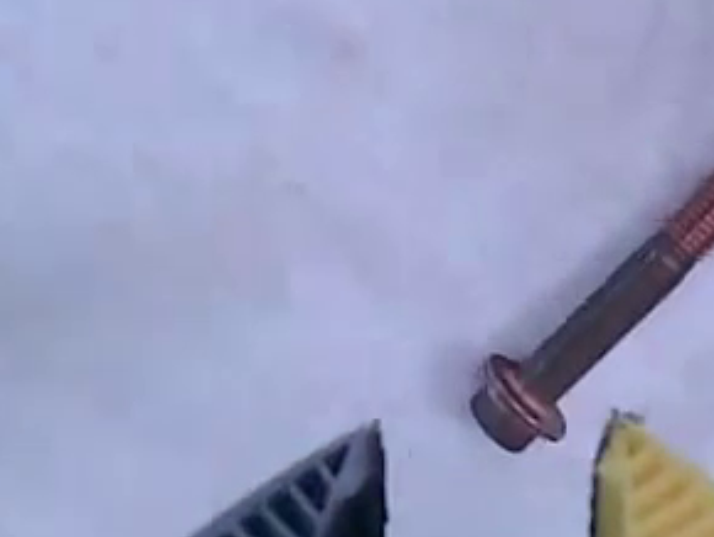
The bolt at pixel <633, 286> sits 19.9 centimetres from the camera.
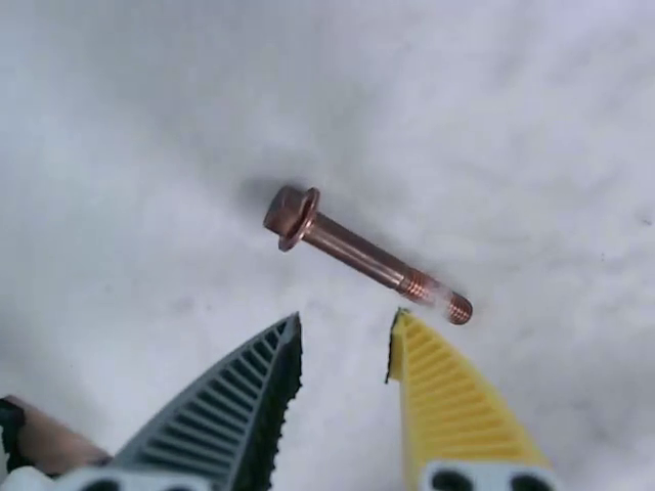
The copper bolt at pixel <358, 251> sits 14.9 centimetres from the camera.
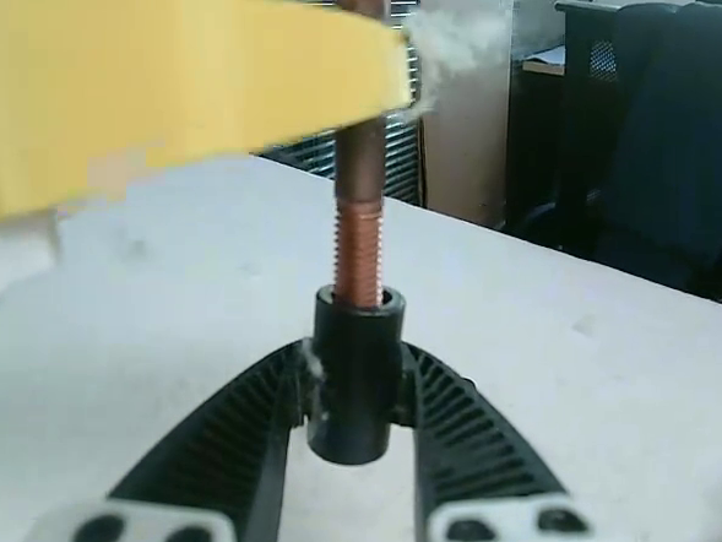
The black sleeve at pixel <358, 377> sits 12.3 centimetres from the camera.
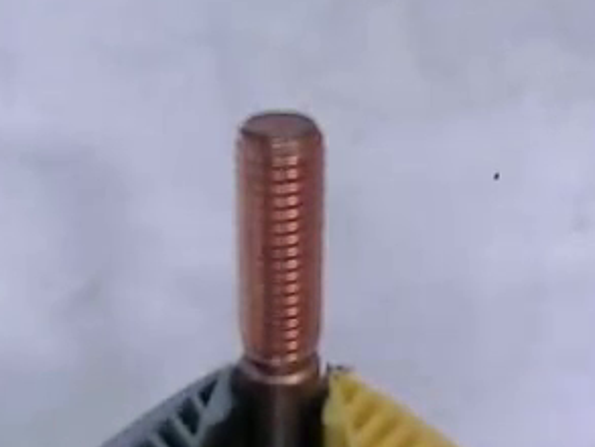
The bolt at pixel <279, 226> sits 10.8 centimetres from the camera.
